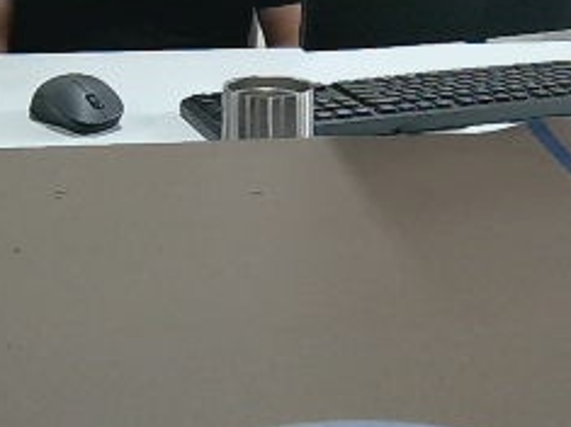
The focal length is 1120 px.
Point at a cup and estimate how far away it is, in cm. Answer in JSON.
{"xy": [263, 105], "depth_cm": 69.1}
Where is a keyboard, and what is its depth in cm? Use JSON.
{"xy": [506, 93], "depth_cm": 107.8}
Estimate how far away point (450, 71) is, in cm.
116.0
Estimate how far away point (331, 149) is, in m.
0.641
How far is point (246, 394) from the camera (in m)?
0.384
